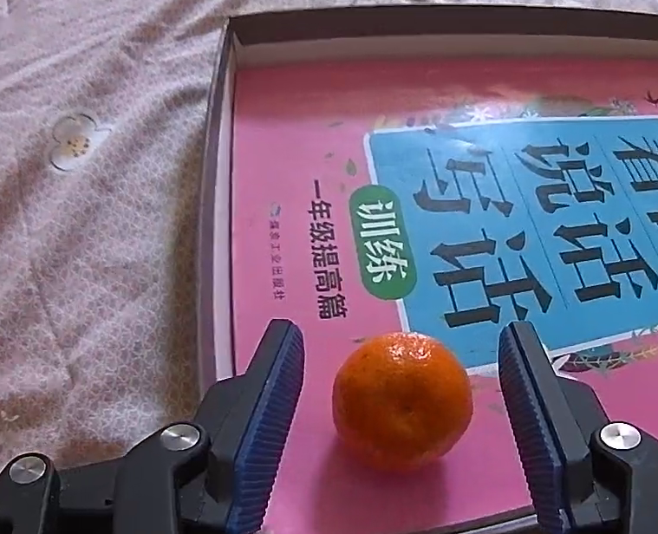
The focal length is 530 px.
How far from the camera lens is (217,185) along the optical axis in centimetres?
19.5

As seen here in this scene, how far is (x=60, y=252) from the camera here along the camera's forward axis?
0.19 meters

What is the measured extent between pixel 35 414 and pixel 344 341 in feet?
0.37

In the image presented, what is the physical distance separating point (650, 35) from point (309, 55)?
203mm

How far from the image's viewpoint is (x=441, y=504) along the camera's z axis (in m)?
0.15

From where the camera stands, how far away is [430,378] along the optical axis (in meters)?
0.14

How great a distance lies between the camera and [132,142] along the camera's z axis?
22.4cm

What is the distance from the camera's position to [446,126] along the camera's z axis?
232 mm

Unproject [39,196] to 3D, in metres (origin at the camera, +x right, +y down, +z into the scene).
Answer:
(-0.126, -0.026, 0.205)

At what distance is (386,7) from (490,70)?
63 mm

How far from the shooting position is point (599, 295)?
18.3 centimetres

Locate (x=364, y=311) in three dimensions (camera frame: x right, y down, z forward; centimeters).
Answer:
(1.2, 1.6, 18.6)

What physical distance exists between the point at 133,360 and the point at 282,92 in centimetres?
14.0

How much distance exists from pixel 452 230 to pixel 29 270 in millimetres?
168

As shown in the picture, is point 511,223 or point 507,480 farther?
point 511,223

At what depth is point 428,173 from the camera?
21.8 centimetres

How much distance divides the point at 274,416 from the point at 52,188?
0.534ft

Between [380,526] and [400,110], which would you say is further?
[400,110]

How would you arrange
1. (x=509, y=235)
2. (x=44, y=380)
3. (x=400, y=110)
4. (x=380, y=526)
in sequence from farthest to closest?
(x=400, y=110), (x=509, y=235), (x=44, y=380), (x=380, y=526)

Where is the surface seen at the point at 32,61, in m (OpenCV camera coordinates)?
(-0.171, -0.107, 0.252)

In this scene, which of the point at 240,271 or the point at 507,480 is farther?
the point at 240,271

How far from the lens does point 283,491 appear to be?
15.3cm

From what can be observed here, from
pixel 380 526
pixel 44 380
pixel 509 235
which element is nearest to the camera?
pixel 380 526
